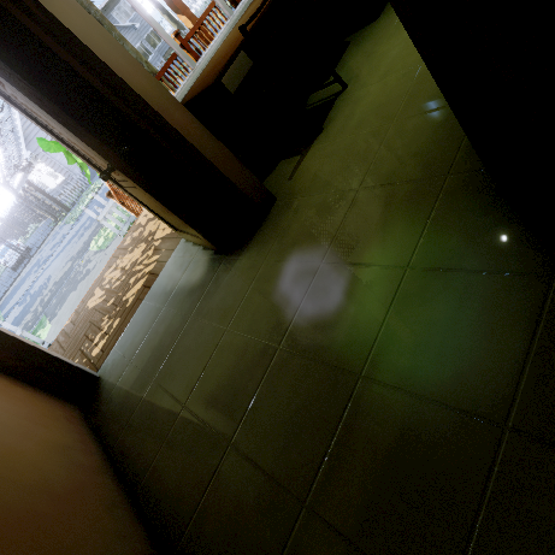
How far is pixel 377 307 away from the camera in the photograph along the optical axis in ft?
5.49

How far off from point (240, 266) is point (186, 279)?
2.26ft

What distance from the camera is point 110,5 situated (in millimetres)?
30619

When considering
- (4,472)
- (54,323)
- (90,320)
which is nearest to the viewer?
(4,472)

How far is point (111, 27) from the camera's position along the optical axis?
10109 millimetres

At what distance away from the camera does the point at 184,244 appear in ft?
11.6

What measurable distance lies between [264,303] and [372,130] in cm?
129

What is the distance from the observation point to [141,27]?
3239 centimetres

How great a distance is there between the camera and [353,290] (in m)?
1.82

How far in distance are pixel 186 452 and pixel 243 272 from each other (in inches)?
44.4

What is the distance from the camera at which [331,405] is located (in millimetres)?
1552

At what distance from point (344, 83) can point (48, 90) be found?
7.30ft

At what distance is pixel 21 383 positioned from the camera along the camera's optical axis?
8.87 ft

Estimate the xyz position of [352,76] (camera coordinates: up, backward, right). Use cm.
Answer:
(160, -311, 58)

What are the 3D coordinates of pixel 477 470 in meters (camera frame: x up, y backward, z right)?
(-0.53, -1.14, 0.54)

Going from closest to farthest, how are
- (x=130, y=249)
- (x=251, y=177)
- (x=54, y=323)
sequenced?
(x=251, y=177)
(x=130, y=249)
(x=54, y=323)

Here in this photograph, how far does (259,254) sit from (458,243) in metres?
1.26

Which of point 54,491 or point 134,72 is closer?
point 54,491

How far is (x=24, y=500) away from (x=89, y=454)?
0.83 meters

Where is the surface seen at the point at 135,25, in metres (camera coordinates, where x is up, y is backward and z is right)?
(19.83, -28.97, -11.22)

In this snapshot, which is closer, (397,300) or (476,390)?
(476,390)

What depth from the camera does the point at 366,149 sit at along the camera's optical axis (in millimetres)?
2389
